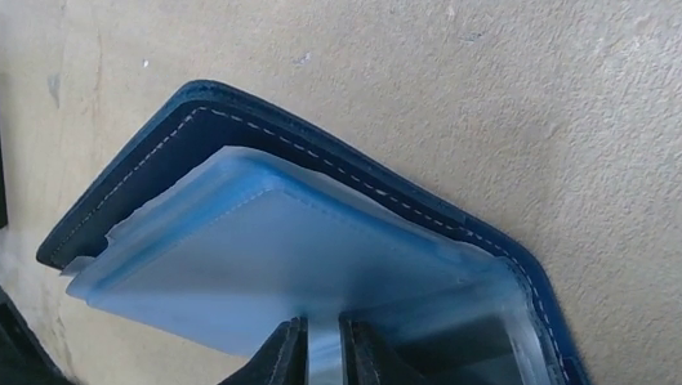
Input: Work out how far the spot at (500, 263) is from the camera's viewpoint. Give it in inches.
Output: Approximately 4.6 inches.
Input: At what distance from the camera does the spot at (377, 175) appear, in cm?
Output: Approximately 10.1 centimeters.
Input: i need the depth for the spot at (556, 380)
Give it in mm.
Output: Approximately 113 millimeters.
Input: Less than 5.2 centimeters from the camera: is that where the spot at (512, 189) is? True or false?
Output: False.
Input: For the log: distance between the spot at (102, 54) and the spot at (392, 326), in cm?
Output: Approximately 18.7 centimeters.
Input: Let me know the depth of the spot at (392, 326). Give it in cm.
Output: Approximately 13.3 centimeters.
